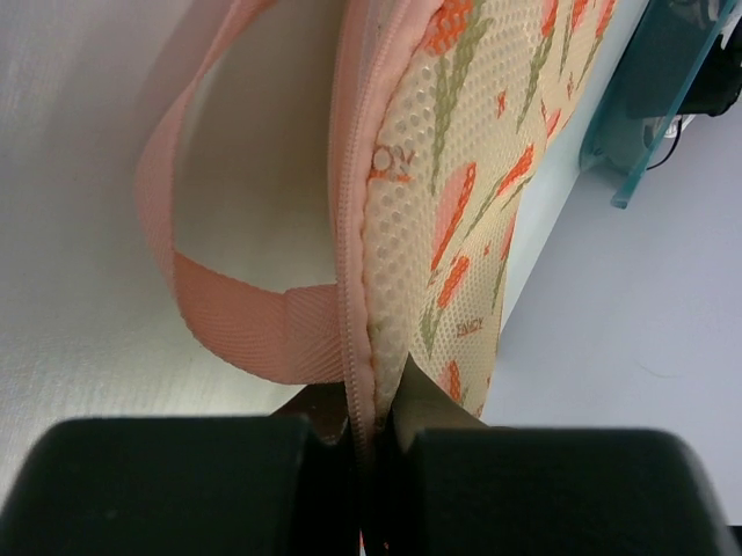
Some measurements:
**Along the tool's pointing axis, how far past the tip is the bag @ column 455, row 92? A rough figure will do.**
Estimated 3 cm.

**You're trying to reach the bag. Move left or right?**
I'd say right.

